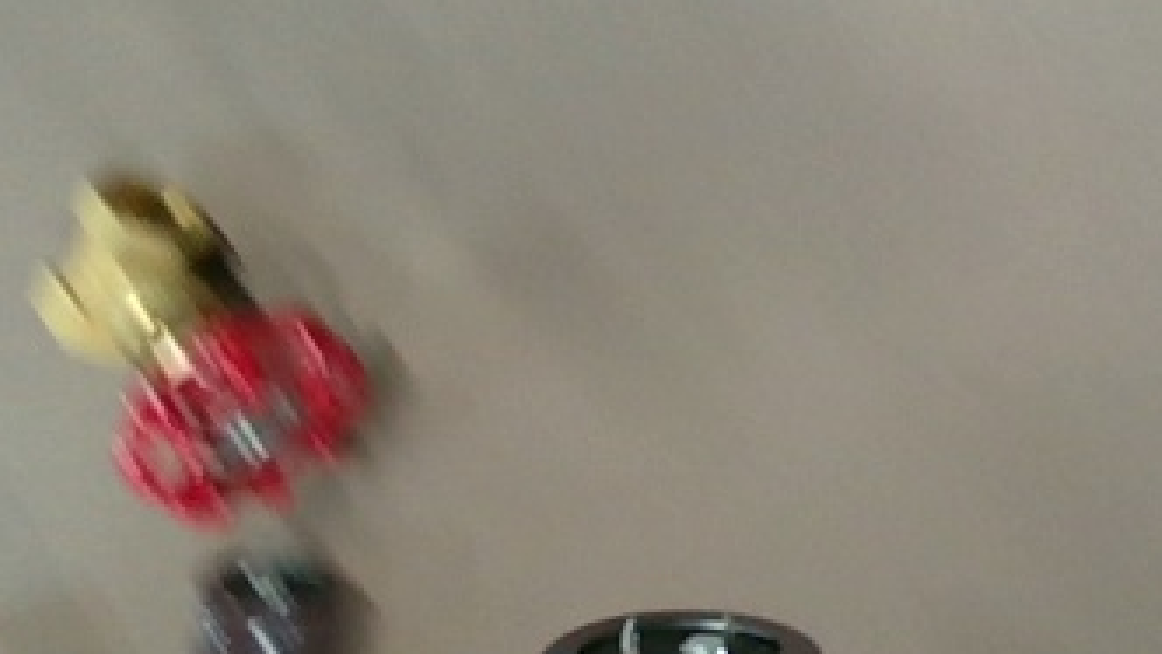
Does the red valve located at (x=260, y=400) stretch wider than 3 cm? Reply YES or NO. YES
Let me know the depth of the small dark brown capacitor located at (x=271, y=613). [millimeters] The camera is 297 mm from the small dark brown capacitor located at (x=271, y=613).
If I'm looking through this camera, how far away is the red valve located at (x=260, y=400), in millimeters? Looks like 267 mm.
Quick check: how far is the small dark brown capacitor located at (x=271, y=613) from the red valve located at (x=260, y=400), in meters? My estimate is 0.06 m.
